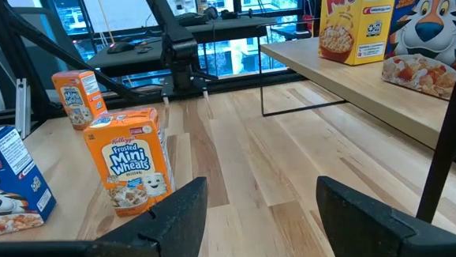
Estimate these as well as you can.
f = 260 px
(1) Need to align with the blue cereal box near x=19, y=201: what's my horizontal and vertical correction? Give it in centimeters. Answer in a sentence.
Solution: The sideways and vertical offset from the gripper's axis to the blue cereal box near x=19, y=201 is 27.0 cm left and 11.2 cm down.
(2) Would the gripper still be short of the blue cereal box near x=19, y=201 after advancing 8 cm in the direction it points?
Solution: yes
